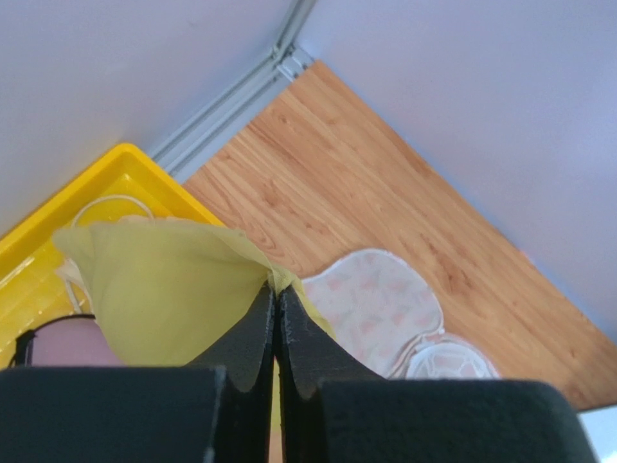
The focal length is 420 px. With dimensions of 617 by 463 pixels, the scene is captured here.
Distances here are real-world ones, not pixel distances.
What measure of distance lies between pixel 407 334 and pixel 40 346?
0.499 metres

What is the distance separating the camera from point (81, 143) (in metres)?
0.429

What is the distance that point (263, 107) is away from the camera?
689 mm

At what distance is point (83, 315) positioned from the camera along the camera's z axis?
18.03 inches

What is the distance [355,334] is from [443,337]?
0.502ft

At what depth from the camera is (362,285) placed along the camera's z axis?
25.50 inches

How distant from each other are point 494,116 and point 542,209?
0.625 ft

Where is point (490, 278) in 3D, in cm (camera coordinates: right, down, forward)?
(32.0, 8.3, 76.0)

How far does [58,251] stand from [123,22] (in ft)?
0.940

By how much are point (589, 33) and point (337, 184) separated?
0.370m

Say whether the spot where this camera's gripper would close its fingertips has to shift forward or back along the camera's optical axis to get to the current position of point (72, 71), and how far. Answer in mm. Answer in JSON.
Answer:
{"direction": "forward", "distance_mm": 193}

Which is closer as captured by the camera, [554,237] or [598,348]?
[554,237]

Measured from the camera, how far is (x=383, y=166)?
0.735 meters

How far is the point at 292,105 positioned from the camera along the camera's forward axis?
69.7 centimetres

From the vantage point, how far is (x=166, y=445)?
1.14 inches

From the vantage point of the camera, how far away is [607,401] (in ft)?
2.589

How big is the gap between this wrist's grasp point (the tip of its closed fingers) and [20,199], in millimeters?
389

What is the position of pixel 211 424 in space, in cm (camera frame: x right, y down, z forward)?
(-0.8, 1.5, 3.1)

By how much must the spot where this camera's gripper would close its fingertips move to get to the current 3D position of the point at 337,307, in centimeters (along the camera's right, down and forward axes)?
(5.2, 9.1, 47.3)

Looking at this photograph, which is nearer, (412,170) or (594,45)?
(594,45)

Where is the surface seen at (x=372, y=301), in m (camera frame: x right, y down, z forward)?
(0.097, 0.109, 0.650)

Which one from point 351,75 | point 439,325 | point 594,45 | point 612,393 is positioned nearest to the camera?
point 594,45

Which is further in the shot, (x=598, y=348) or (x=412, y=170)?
(x=598, y=348)

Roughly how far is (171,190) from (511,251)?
0.627 metres

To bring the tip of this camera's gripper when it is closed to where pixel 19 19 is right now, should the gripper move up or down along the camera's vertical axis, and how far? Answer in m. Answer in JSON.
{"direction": "up", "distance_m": 0.161}

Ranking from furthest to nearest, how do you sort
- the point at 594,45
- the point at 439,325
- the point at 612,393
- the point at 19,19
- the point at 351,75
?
the point at 612,393
the point at 351,75
the point at 439,325
the point at 594,45
the point at 19,19

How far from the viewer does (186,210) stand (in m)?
0.527
